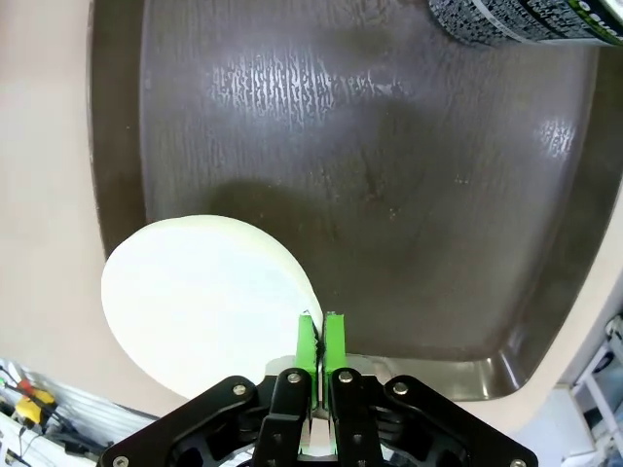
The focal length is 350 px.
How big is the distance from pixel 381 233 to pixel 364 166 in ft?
0.128

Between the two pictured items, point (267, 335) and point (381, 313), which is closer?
point (267, 335)

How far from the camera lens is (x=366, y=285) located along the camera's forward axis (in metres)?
0.210

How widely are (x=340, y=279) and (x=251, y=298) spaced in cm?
6.8

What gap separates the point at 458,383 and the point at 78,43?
338 millimetres

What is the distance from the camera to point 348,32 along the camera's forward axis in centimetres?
14.6

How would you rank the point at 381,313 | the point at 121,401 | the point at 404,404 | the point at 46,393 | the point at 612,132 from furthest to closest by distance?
the point at 46,393
the point at 121,401
the point at 381,313
the point at 612,132
the point at 404,404

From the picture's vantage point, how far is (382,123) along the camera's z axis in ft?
0.543

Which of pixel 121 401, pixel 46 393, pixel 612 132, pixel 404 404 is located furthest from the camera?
pixel 46 393

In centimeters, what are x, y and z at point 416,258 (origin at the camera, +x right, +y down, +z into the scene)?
(5.8, 1.0, 19.9)

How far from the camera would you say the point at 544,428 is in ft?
4.433

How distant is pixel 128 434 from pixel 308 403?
0.770m

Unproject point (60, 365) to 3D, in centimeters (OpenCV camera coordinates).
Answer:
(-27.4, 13.3, 29.2)

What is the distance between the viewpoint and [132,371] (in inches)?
10.85

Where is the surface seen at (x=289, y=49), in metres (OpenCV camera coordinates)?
(-0.013, -0.092, 0.151)

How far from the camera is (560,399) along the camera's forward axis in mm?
1441

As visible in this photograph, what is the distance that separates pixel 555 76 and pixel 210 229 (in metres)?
0.190

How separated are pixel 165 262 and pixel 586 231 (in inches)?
9.06

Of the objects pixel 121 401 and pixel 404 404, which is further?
pixel 121 401

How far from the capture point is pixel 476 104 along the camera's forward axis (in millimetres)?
157

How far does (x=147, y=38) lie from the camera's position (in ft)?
0.490

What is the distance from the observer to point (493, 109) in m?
0.157
